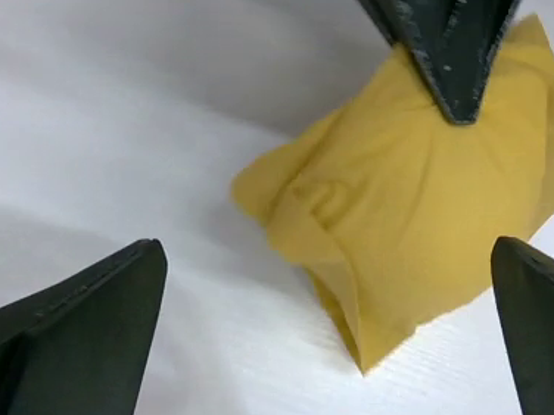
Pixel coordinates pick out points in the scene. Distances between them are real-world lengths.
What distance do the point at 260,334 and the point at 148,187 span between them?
0.301 ft

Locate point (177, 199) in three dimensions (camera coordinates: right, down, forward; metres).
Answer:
(-0.049, -0.004, 0.290)

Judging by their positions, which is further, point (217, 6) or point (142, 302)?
point (217, 6)

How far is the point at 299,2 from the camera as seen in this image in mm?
295

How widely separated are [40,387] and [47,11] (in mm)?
243

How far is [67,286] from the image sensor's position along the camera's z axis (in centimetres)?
11.2

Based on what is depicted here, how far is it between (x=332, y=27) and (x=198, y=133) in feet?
0.292

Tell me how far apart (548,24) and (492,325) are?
169 mm

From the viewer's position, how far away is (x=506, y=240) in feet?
0.450

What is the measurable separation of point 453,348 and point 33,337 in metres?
0.253

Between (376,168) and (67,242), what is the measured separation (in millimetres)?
159

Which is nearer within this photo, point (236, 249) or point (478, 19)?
point (478, 19)

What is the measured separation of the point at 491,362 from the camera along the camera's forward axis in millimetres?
301

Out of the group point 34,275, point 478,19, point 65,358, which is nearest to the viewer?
point 65,358

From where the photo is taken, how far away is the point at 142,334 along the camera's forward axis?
0.137 metres

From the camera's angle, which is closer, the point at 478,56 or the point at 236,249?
the point at 478,56

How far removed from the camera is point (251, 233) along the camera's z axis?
0.959 ft

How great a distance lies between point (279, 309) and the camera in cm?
29.3

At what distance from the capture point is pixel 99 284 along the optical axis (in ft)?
0.370

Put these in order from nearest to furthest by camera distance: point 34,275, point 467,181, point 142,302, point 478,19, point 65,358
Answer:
point 65,358 → point 142,302 → point 478,19 → point 467,181 → point 34,275

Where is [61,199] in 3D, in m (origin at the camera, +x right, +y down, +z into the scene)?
(-0.104, -0.004, 0.286)

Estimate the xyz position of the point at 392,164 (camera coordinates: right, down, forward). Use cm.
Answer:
(4.4, -1.6, 21.4)

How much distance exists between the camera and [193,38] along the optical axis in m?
0.291
